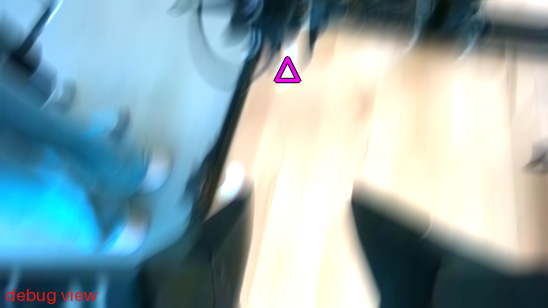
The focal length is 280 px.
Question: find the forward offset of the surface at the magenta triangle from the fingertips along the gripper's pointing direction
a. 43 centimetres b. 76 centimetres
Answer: a

